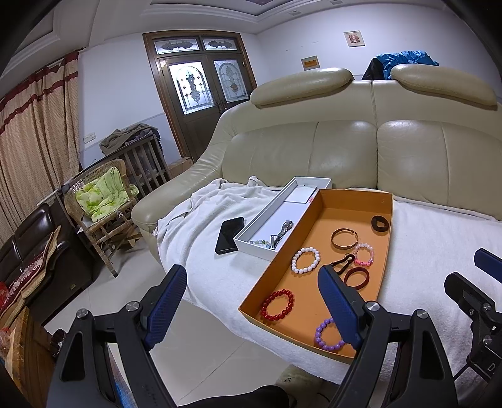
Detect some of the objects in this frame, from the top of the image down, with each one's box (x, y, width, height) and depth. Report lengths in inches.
wicker chair: [64, 159, 77, 118], 44.3 in
white box: [234, 177, 98, 84], 21.3 in
orange box: [239, 190, 154, 174], 19.1 in
black hair tie: [371, 215, 18, 17], 14.8 in
black smartphone: [215, 217, 29, 38], 19.9 in
silver wristwatch: [270, 220, 23, 30], 19.0 in
black hair clip: [330, 254, 25, 22], 13.2 in
dark red bangle: [260, 289, 34, 32], 12.4 in
purple bead bracelet: [314, 318, 31, 34], 9.4 in

